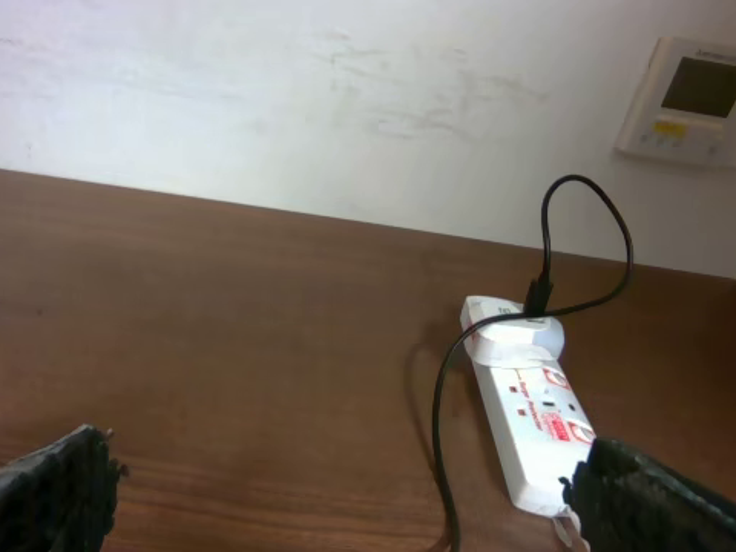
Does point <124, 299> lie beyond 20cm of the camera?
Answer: Yes
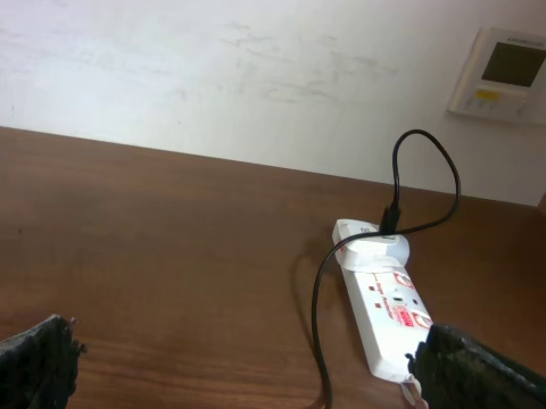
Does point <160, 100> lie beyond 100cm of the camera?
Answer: No
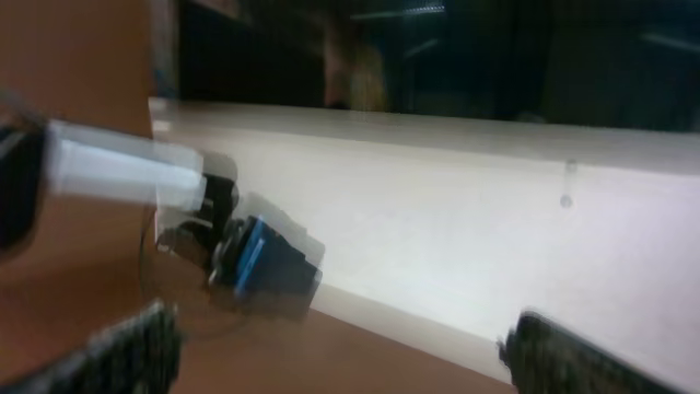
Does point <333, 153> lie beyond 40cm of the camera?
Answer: Yes
